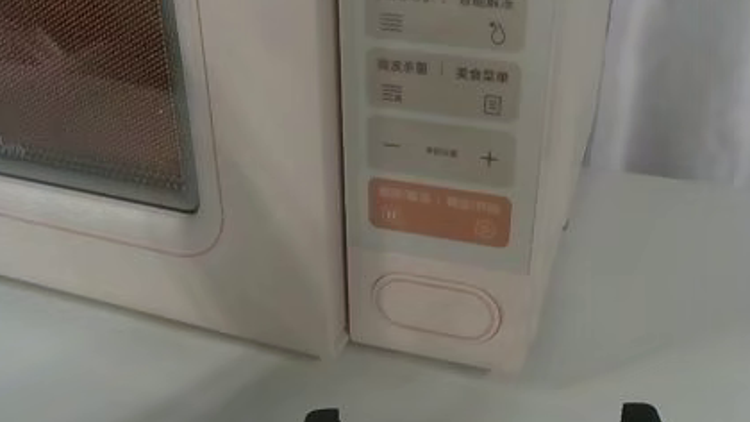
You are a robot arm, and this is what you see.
> Need to know how long the button located at [422, 304] is before moving on. [centimeters]
I'd put the button located at [422, 304] at 5.6 centimetres.
> Depth estimate for the button located at [422, 304], please. [centimeters]
30.4 centimetres or so.
